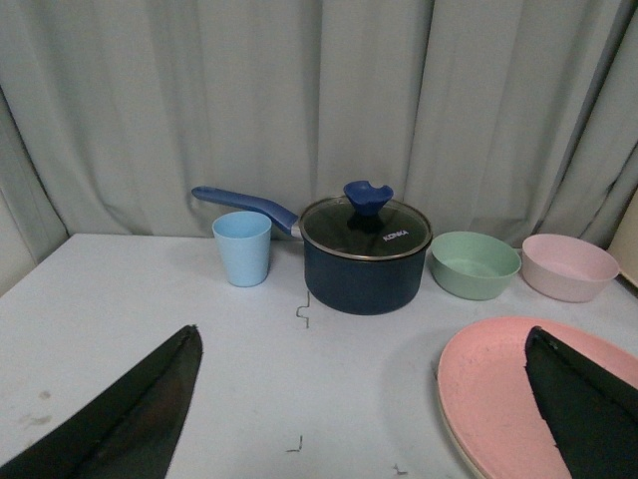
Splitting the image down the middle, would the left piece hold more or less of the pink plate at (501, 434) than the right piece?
less
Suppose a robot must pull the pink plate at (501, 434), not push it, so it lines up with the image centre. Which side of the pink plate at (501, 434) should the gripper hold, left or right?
left
